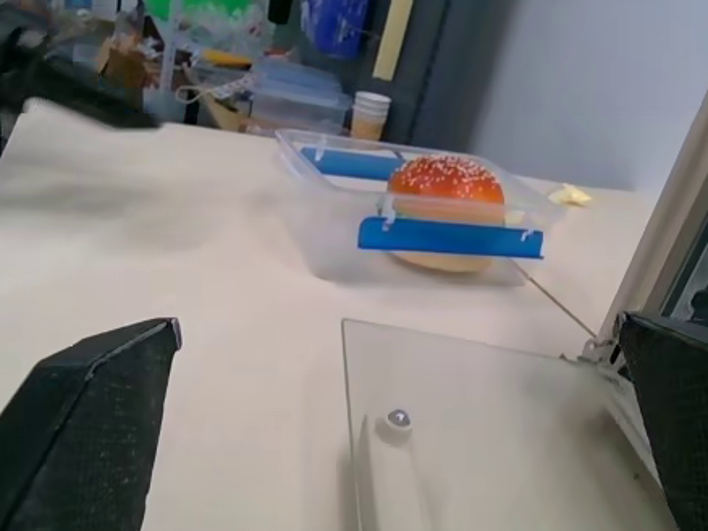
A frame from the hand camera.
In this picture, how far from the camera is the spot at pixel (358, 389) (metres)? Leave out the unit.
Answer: 0.317
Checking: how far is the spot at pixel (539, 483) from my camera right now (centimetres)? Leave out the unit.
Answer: 27.7
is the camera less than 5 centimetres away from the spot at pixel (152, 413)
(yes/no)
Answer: No
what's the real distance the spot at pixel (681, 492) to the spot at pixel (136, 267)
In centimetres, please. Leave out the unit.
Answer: 35.2
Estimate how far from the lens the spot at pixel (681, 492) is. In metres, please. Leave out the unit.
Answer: 0.080
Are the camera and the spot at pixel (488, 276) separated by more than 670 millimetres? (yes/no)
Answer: No
